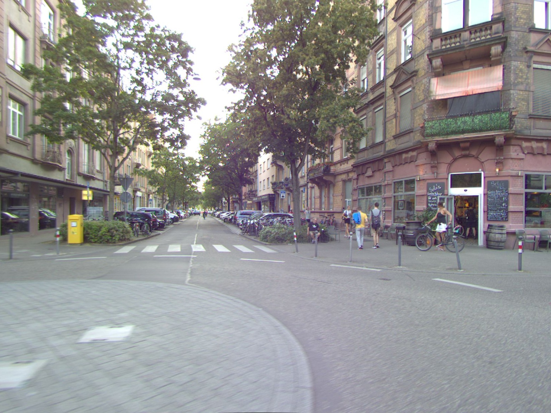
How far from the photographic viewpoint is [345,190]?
997 inches

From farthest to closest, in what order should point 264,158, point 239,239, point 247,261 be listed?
point 264,158, point 239,239, point 247,261

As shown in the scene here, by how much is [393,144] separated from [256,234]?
9484 millimetres

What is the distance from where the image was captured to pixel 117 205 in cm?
3876

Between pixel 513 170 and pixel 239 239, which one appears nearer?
pixel 513 170

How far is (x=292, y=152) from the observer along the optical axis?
1922 cm

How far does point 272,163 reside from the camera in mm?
49386

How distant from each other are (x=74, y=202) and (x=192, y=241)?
14.4 metres

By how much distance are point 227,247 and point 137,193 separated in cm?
4217

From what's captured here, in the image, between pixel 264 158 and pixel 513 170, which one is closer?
pixel 513 170

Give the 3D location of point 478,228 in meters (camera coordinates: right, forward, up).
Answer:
(8.77, 15.02, -0.92)

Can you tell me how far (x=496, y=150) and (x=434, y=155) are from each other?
2.28 meters

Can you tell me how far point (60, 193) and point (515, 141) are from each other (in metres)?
26.2

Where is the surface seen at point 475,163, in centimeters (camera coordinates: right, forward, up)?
(861, 1503, 177)

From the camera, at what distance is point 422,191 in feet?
52.4

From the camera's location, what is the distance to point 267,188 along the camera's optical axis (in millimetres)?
53063

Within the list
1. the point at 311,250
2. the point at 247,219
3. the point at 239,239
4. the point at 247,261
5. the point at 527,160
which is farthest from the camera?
the point at 247,219

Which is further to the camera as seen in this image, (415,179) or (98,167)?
(98,167)

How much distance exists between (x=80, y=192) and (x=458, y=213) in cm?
2668

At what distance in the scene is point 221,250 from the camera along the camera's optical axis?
43.2 ft

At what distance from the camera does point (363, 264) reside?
33.5 feet

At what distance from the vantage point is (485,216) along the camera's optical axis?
48.2 ft

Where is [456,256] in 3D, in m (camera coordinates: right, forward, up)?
(5.88, 11.24, -1.58)
